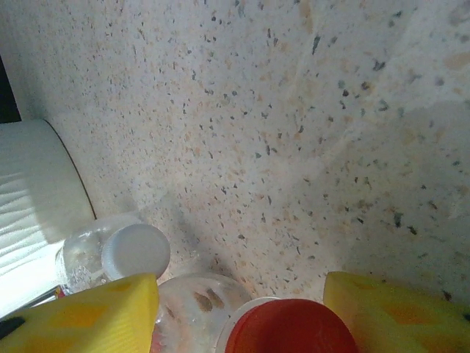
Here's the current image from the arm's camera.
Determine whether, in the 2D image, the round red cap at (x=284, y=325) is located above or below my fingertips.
Below.
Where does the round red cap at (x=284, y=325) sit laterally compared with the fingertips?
1.1 centimetres right.
